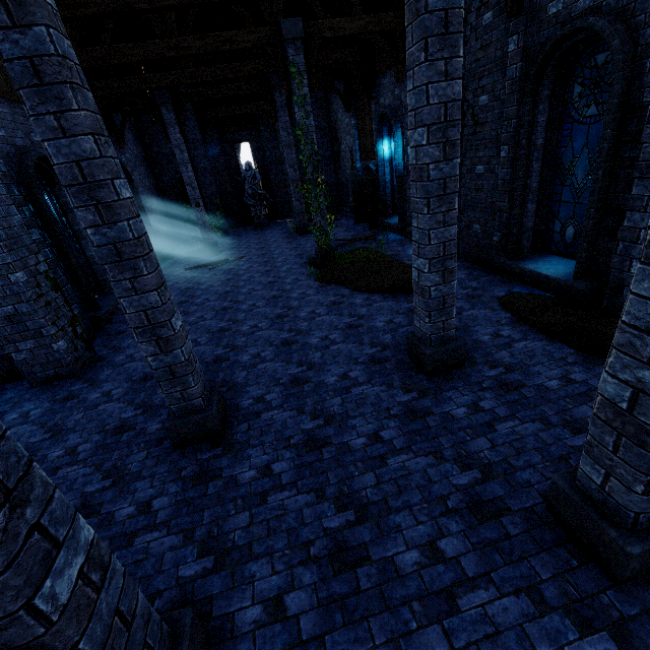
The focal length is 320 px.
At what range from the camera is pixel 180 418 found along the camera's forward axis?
180 inches

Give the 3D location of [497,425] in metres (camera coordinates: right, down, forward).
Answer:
(2.25, 1.31, 4.25)

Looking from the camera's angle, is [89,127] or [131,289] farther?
[131,289]

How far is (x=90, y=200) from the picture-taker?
3352mm

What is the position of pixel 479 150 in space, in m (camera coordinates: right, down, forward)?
(3.93, -4.42, 8.24)

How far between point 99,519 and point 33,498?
320cm

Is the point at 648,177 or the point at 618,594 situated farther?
the point at 648,177

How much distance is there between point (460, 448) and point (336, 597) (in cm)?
215

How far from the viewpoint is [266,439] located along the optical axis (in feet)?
15.3

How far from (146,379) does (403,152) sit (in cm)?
1134

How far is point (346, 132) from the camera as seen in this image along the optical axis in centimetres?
1753

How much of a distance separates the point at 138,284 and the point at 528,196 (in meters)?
7.73

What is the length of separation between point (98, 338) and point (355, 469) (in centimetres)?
854

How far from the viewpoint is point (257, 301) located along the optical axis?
31.9 feet

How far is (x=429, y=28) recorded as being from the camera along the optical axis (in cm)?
344

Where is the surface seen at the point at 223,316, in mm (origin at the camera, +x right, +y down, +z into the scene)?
(-2823, -241, 9078)

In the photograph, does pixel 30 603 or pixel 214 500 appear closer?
pixel 30 603

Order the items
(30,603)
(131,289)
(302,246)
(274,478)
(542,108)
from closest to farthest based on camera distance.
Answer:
(30,603) → (131,289) → (274,478) → (542,108) → (302,246)

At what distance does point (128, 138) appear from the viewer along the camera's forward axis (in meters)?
16.2

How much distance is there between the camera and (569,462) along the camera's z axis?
11.9 feet

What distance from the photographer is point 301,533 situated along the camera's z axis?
3404 millimetres

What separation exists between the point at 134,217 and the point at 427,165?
3.52 metres

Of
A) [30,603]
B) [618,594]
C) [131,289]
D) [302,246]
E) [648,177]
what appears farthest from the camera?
[302,246]
